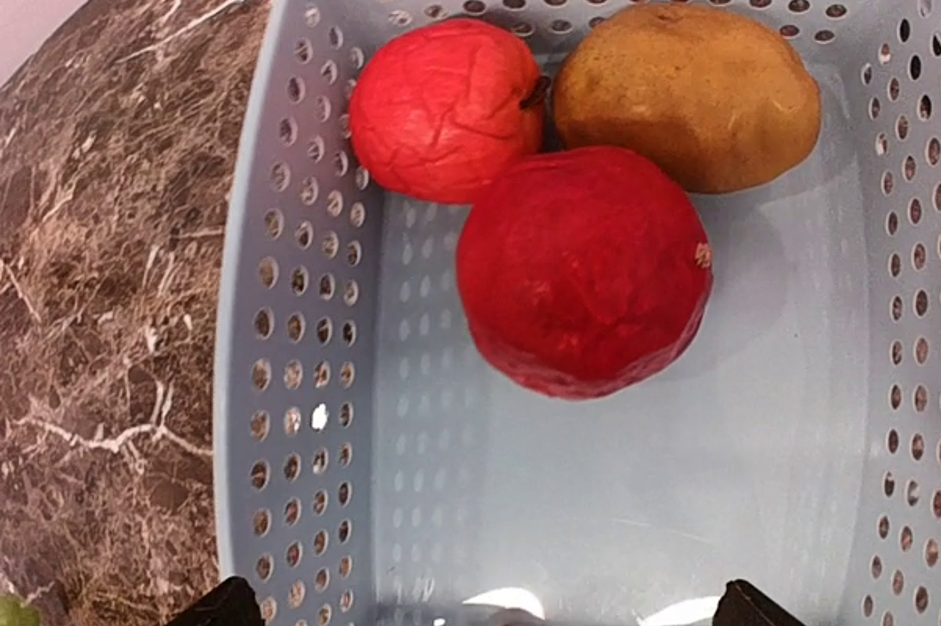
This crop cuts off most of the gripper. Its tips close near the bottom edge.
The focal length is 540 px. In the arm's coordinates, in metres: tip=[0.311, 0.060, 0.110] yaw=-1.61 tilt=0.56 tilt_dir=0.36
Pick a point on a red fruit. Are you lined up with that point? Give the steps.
Red fruit: at (583, 266)
Where the gripper would land: (553, 503)
Gap right in the image ≈ 0.016 m
Gap up in the image ≈ 0.072 m
Image right, in the arm's axes = (cos(yaw), sin(yaw)) = (cos(-1.61), sin(-1.61)) = (-0.039, -0.999)
Image up, in the arm's axes = (-sin(yaw), cos(yaw)) = (0.999, -0.039)
Move = gap right · image right + gap up · image up = 0.016 · (-0.039, -0.999) + 0.072 · (0.999, -0.039) = (0.071, -0.019) m
Goal = tip + move = (0.311, 0.060) + (0.071, -0.019) = (0.382, 0.041) m
Length of the move = √(0.071² + (-0.019)²) = 0.073 m
Lined up (within 0.02 m)? 0.073 ≥ 0.02, so no
